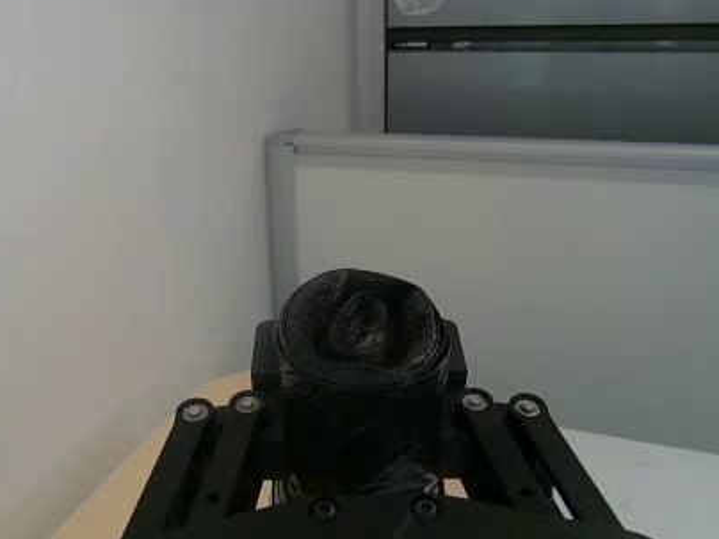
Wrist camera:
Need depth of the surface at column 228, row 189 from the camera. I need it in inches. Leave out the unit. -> 26.5
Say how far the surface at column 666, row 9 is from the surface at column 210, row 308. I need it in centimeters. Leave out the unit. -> 70.8
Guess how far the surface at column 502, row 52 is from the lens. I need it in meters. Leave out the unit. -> 0.991
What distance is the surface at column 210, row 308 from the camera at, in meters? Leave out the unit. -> 0.667
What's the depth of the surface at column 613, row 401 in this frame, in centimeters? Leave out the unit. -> 72.5
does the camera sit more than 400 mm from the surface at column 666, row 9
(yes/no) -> Yes.
